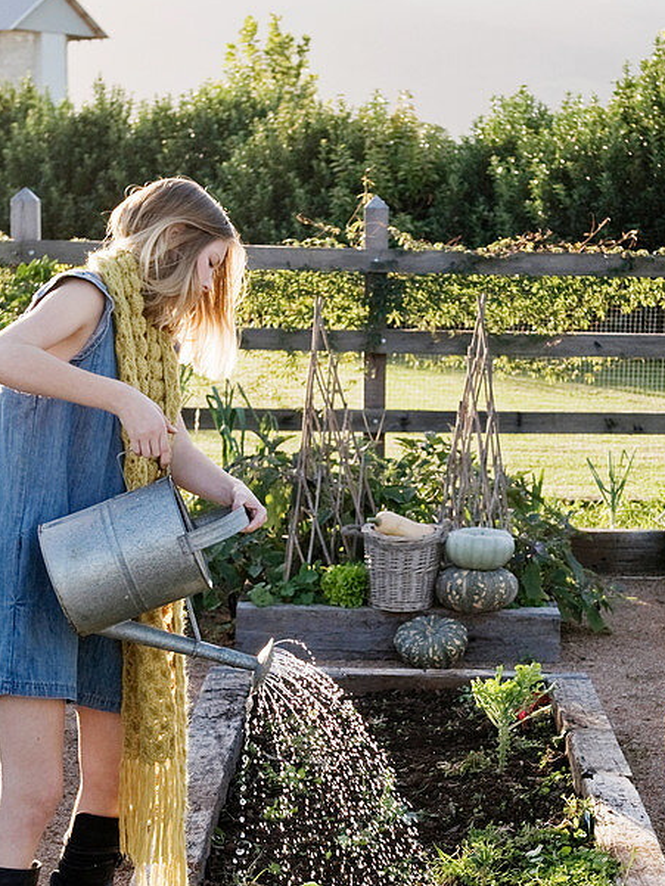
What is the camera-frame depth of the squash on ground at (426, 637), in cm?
523.8
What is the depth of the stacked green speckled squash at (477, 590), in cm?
536.3
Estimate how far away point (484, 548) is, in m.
5.375
